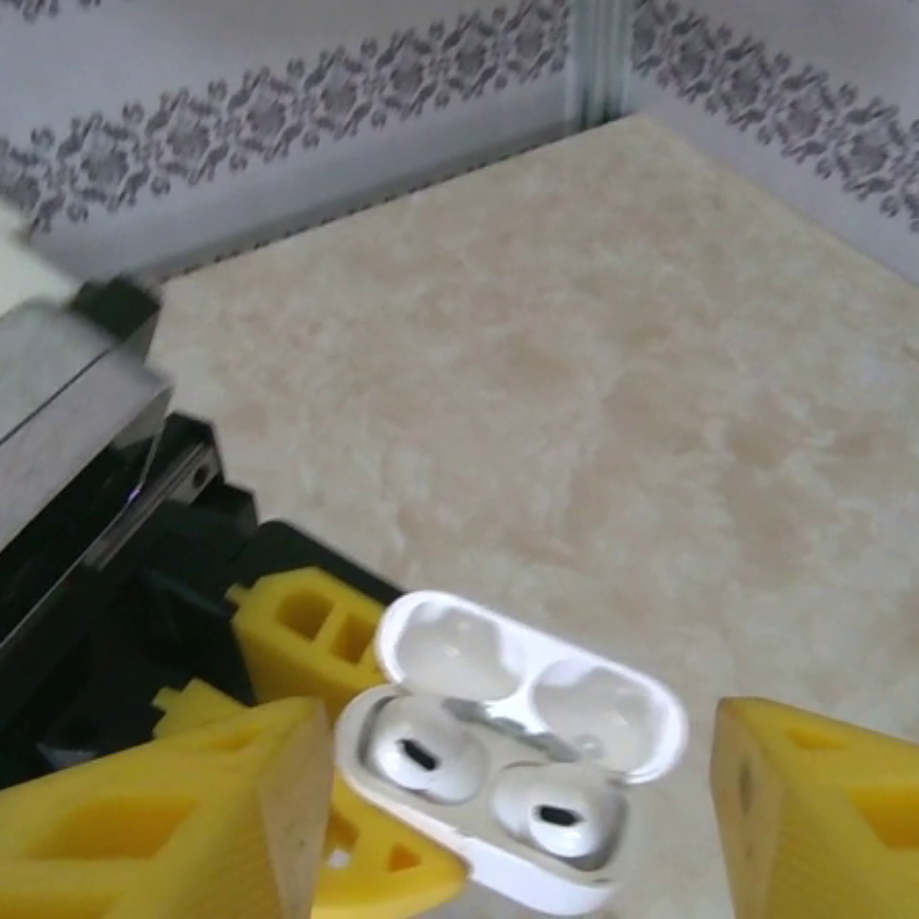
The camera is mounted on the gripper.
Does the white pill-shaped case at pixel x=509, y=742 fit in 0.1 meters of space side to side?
Yes.
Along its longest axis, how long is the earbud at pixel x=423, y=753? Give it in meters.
0.022 meters.
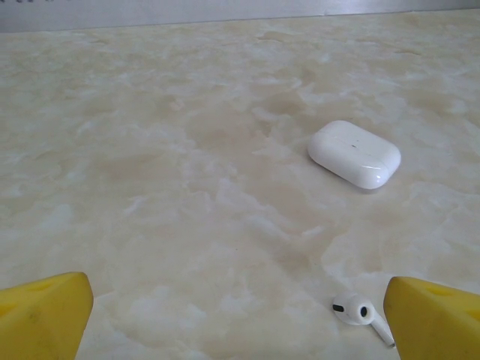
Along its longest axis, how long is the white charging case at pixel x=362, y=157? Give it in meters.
0.059 meters.
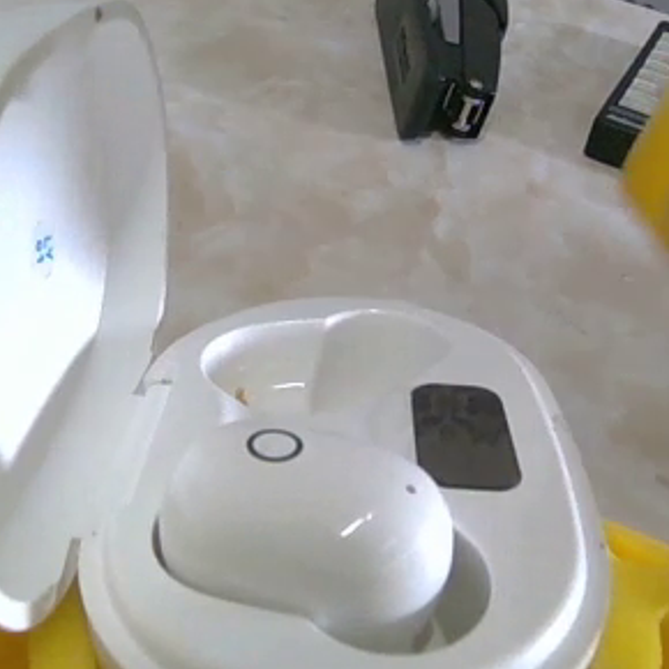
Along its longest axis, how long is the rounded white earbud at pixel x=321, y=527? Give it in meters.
0.021 meters.
